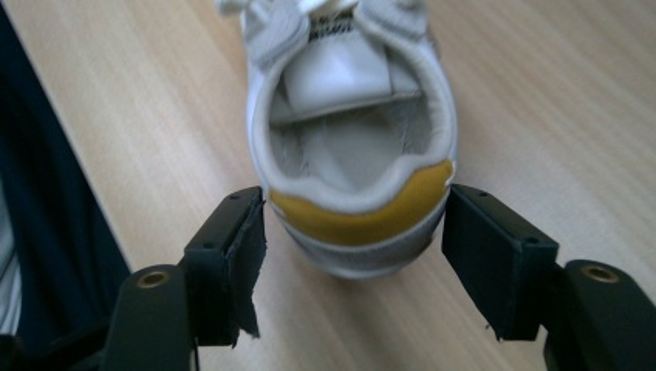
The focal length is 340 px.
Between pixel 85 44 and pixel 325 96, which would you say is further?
pixel 85 44

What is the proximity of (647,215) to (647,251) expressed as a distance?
0.014 meters

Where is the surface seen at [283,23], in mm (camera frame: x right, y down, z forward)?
(-11, -42, 88)

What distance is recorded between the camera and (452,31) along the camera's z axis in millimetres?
160

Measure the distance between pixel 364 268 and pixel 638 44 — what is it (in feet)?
0.559

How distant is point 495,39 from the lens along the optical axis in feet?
0.516

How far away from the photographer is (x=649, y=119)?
14.3 cm

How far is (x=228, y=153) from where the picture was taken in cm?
15.2

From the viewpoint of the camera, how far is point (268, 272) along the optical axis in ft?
0.454

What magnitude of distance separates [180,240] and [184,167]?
0.033 m

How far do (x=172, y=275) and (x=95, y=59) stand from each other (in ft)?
0.520

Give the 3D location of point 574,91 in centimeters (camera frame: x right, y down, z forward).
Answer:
(11.0, -4.2, 14.9)

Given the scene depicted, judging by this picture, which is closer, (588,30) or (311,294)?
(311,294)

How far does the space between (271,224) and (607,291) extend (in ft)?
0.357

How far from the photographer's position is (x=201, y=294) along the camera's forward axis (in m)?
0.068

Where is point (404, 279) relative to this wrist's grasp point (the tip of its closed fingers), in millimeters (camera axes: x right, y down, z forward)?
(22, 31, 23)

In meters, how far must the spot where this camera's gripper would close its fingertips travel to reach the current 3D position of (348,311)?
0.048

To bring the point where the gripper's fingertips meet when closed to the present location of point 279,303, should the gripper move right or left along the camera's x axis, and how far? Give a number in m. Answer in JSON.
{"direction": "left", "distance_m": 0.028}

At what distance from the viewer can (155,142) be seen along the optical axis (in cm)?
15.5

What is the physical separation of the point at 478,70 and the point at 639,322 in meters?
0.127

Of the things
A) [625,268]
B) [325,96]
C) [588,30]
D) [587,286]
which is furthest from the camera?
[588,30]

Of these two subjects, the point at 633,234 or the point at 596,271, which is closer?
the point at 596,271

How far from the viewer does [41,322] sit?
7.83 inches

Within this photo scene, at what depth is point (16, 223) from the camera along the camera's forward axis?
0.207 m

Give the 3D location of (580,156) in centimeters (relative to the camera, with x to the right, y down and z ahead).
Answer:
(10.8, -1.2, 14.2)

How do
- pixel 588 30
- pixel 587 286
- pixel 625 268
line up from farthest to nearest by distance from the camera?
pixel 588 30
pixel 625 268
pixel 587 286

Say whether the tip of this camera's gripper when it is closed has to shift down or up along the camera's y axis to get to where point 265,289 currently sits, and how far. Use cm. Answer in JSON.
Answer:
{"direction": "down", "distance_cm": 3.6}
